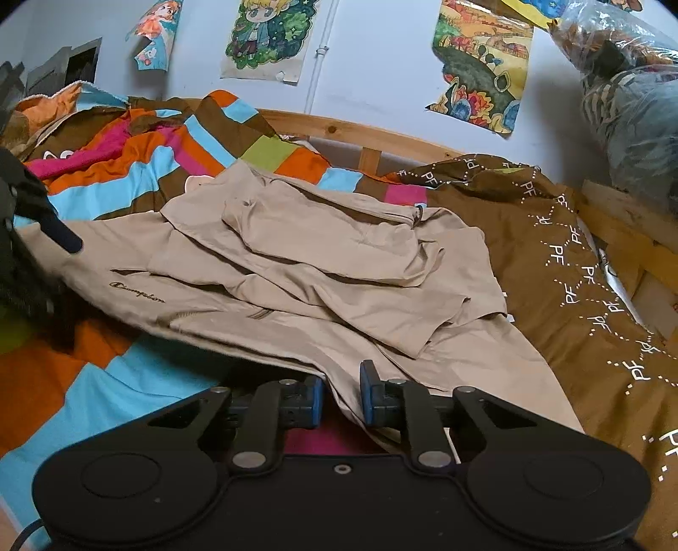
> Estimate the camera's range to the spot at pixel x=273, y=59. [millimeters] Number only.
694
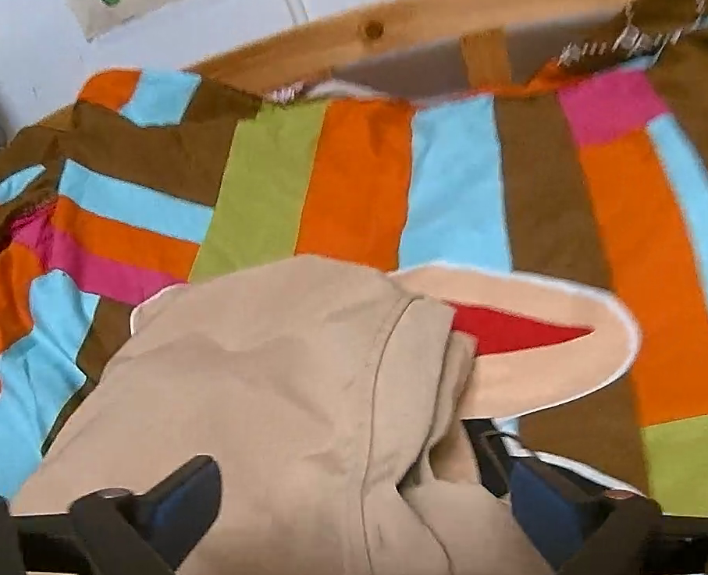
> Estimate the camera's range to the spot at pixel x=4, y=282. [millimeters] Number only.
417
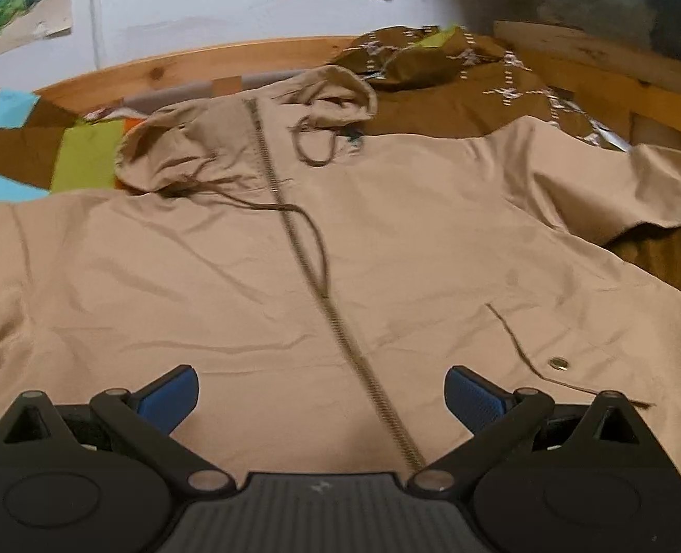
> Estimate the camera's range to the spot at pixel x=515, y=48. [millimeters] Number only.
626
